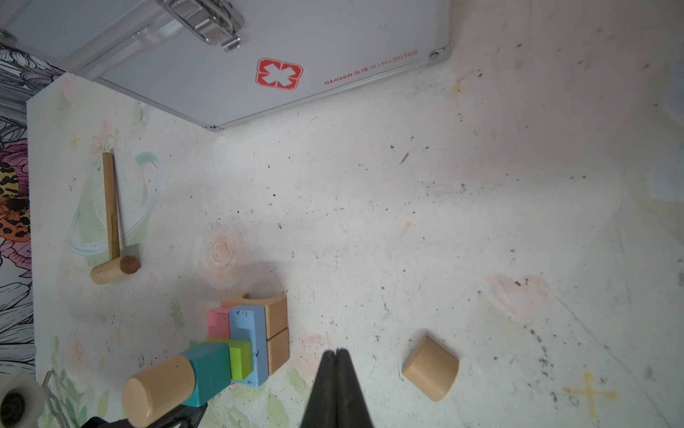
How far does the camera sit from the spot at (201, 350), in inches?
7.4
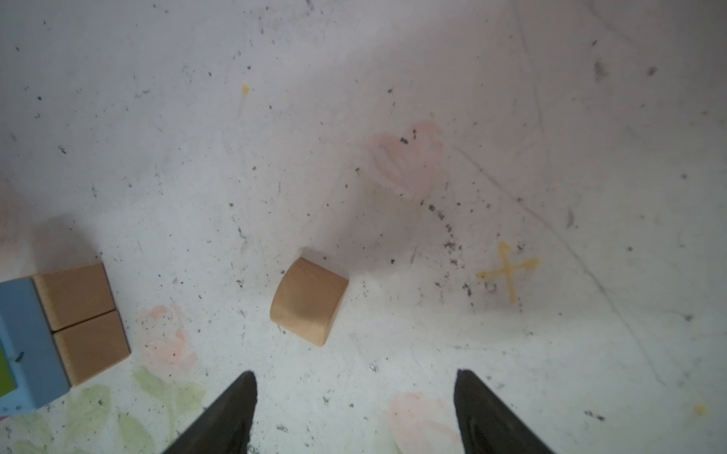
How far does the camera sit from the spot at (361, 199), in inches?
4.9
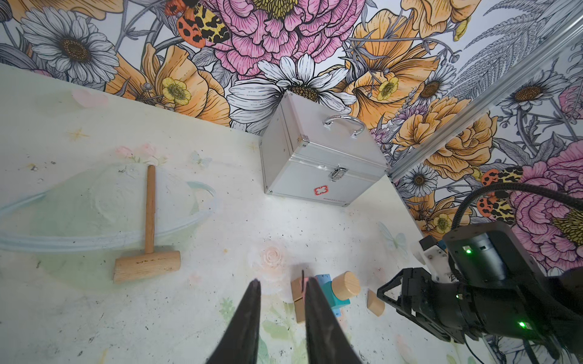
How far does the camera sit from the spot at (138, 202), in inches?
12.8
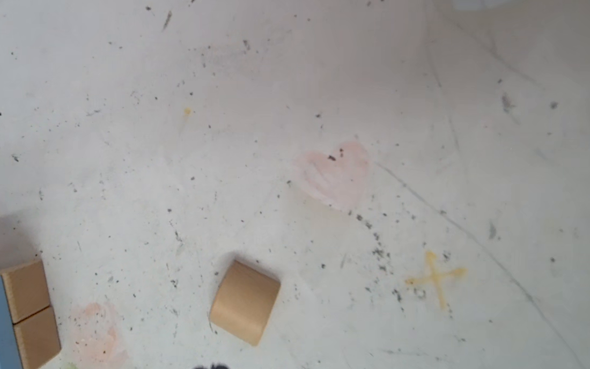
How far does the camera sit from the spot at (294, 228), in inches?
7.8
